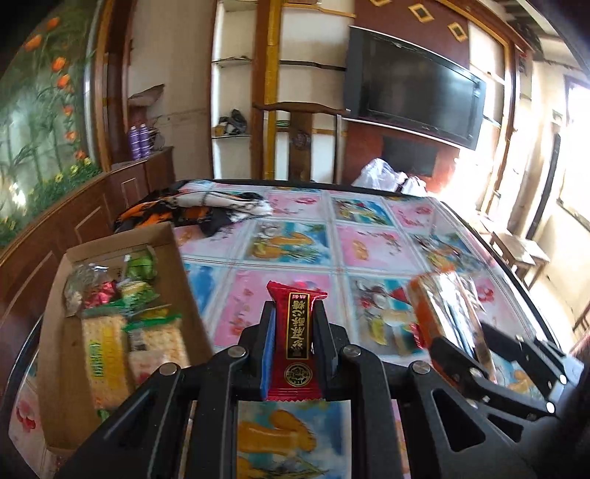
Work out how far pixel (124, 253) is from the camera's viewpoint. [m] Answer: 0.287
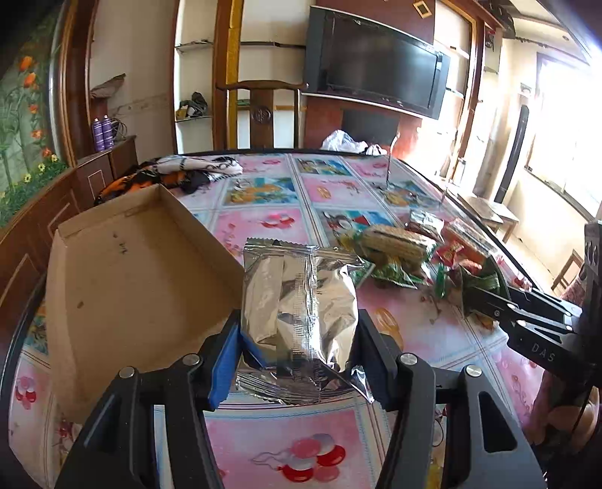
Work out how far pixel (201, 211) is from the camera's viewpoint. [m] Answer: 0.347
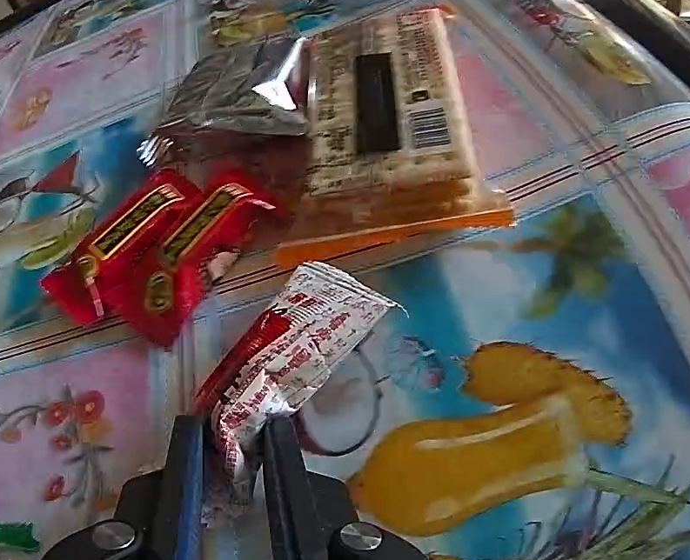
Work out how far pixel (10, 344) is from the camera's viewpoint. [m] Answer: 0.176
